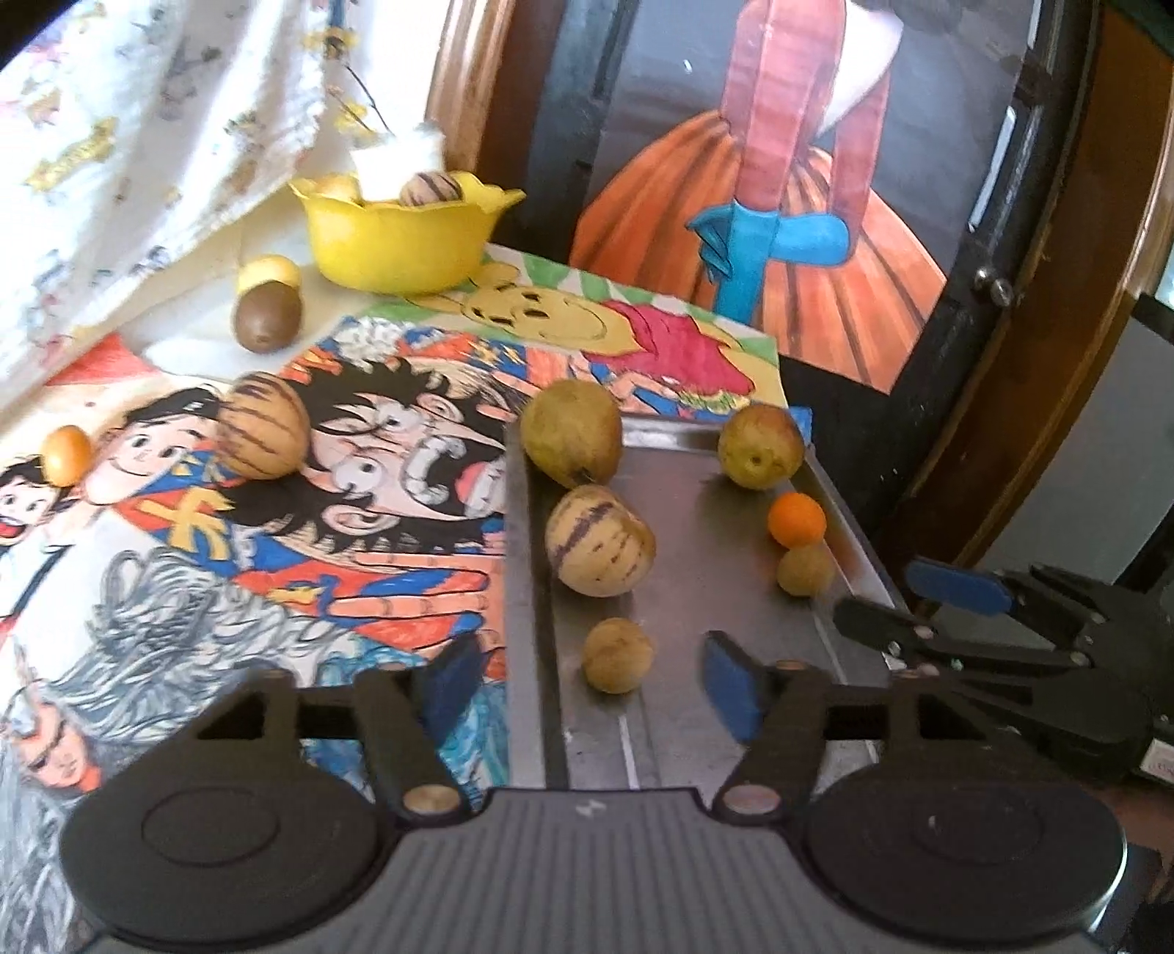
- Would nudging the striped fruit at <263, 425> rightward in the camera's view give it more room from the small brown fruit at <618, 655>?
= no
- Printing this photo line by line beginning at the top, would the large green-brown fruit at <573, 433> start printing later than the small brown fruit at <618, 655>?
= no
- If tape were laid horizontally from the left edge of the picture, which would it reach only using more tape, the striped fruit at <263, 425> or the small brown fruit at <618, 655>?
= the small brown fruit
